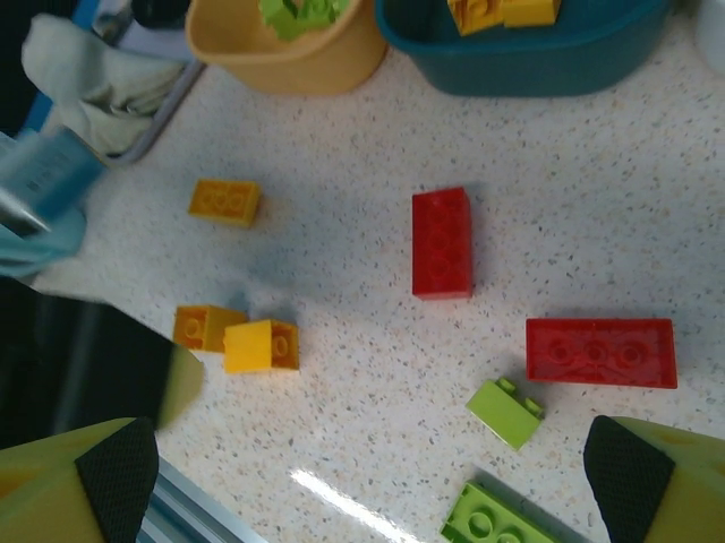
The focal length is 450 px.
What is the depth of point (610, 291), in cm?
23.5
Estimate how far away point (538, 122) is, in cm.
27.4
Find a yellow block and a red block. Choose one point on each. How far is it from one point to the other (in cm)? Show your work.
Yellow block: pixel (261, 345), depth ≈ 28.6 cm
Red block: pixel (595, 351), depth ≈ 21.2 cm
Difference in the image plane ≈ 17.8 cm
Depth difference = 28.6 - 21.2 = 7.4 cm
Distance = √(difference in the image plane² + depth difference²) = √(17.8² + 7.4²) = 19.3 cm
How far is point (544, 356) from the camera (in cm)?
22.1
